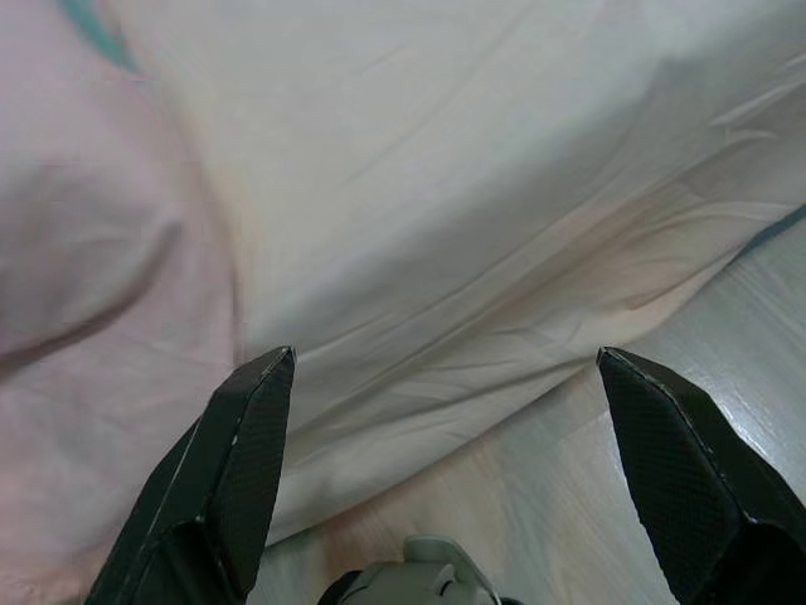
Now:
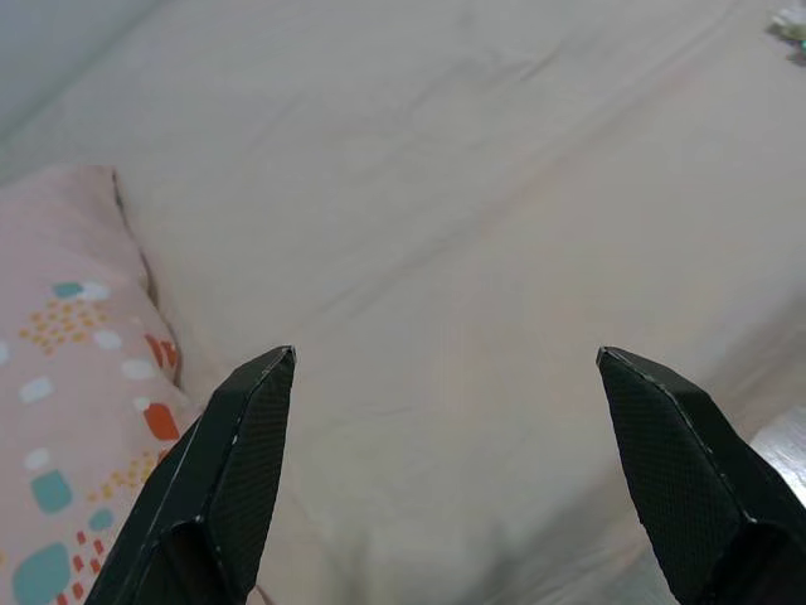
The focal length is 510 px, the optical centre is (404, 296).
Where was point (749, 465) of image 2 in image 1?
on the gripper
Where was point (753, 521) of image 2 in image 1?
on the gripper
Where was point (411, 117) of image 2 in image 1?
out of view
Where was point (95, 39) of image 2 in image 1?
out of view
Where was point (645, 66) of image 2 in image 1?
out of view
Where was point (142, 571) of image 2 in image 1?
on the gripper
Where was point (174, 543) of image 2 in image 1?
on the gripper
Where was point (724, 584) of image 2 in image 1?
on the gripper
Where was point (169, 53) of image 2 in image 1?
out of view
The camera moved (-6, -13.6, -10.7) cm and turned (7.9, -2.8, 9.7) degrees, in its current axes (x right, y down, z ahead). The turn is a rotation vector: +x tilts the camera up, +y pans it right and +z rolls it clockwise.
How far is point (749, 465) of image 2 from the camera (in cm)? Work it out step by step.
Same point in image 1: it moves with the camera, so can't triangulate
Depth by eye ≈ 7.3 cm
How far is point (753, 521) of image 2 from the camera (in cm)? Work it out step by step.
Same point in image 1: it moves with the camera, so can't triangulate
Depth by eye ≈ 6.5 cm
